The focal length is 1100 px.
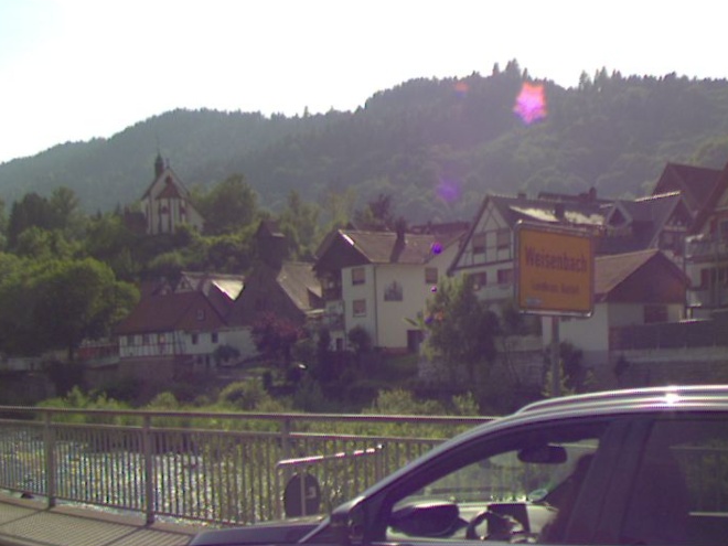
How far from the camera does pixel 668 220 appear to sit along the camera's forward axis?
77640 mm

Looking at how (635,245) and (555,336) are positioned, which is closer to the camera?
(555,336)

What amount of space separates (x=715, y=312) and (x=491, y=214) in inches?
884

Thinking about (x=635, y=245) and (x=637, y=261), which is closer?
(x=637, y=261)

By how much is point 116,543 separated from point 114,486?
1.31 meters

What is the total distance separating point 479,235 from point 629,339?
21127 mm

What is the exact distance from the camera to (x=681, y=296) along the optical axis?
65938 millimetres

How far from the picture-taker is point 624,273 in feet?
212

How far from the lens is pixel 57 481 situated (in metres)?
13.5

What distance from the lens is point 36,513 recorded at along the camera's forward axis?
556 inches

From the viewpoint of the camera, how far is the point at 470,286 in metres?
73.0

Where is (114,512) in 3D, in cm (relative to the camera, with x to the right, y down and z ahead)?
(-282, 264, 1235)

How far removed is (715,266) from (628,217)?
1556 cm

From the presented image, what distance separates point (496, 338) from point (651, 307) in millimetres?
11802

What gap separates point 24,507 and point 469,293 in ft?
196

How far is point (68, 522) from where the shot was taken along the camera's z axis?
13.0 metres

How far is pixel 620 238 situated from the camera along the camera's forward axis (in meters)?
78.2

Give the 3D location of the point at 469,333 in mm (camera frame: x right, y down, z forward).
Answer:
(6891, 3925, 71111)

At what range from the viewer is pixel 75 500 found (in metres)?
13.1

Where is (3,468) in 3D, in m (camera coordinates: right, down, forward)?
(-4.74, 2.53, 14.57)
